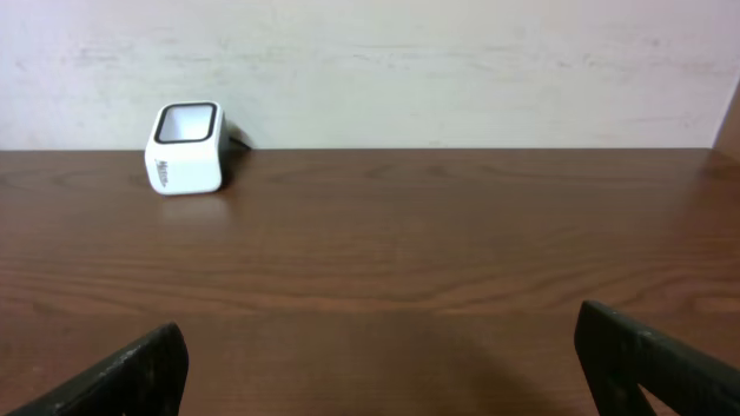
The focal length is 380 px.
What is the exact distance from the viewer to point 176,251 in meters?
0.39

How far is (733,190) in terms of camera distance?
0.52 metres

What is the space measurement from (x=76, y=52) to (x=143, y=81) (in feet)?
0.31

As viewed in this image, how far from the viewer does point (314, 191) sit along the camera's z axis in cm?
49.8

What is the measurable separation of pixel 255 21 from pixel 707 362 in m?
0.58

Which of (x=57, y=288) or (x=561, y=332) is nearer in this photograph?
(x=561, y=332)

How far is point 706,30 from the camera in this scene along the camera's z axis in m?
0.54

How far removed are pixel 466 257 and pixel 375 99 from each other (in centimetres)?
29.8

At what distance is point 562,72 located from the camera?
559 mm

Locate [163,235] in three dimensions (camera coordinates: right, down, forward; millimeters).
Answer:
(-224, 29, 411)

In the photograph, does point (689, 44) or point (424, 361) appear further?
point (689, 44)

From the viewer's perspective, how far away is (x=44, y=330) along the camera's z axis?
0.984ft

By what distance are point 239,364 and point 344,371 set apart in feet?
0.25

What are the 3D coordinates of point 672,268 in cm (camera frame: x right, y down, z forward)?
(30.0, 6.0, 37.6)

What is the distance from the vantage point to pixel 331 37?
1.738ft

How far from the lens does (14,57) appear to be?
0.54m

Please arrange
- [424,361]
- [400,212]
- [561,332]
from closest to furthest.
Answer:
[424,361] < [561,332] < [400,212]

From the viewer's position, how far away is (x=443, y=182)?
526mm

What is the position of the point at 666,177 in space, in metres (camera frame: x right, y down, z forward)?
(0.429, -0.045, 0.550)

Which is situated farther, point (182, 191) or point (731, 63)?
point (731, 63)

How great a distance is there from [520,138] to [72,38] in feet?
2.22

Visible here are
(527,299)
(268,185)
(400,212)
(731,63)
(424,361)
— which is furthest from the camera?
(731,63)

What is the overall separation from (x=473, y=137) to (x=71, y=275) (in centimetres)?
54.1
